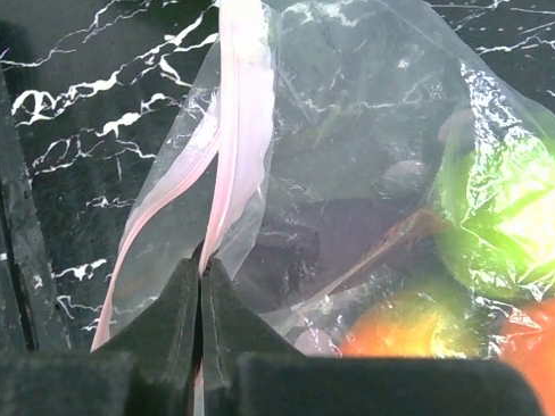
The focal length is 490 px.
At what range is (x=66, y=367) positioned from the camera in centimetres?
3.2

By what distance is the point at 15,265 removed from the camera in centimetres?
35.5

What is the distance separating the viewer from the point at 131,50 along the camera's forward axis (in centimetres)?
35.4

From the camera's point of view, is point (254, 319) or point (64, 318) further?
point (64, 318)

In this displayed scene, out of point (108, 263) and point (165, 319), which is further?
point (108, 263)

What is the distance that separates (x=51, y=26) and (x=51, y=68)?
34mm

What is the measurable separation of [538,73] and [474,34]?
1.80 inches

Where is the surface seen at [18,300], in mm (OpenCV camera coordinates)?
(-197, 71, 351)

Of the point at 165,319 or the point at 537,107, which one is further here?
the point at 537,107

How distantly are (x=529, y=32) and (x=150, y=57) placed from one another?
252mm

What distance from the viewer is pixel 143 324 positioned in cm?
8.9

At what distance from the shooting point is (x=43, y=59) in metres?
0.359

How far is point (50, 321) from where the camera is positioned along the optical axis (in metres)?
0.348

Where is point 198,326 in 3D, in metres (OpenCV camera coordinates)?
(-0.016, 0.023, 0.095)

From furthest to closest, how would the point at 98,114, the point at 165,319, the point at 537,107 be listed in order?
the point at 98,114 > the point at 537,107 > the point at 165,319

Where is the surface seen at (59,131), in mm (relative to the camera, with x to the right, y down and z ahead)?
(-165, -58, 354)

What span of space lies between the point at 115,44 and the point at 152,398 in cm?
36.0

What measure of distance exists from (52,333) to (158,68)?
0.694 feet

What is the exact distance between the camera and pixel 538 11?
1.105ft

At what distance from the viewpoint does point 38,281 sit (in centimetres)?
35.1

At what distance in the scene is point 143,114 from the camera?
0.350 m

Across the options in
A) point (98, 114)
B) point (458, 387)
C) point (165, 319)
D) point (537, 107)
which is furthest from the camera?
point (98, 114)

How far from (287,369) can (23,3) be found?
423 millimetres
